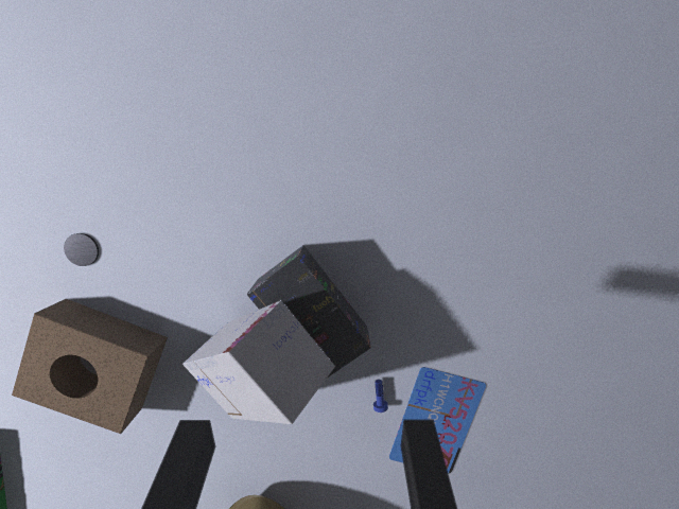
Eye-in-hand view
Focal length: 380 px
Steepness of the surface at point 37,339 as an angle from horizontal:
0 degrees
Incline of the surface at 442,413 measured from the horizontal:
0 degrees
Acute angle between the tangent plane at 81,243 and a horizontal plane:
0 degrees
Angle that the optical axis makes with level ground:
78 degrees
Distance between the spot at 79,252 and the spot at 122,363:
86 millimetres
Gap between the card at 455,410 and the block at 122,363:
193 millimetres
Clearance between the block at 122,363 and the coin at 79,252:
29 millimetres
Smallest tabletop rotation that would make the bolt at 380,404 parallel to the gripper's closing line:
84 degrees
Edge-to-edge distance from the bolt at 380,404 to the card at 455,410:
16 millimetres
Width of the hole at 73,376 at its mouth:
33 millimetres
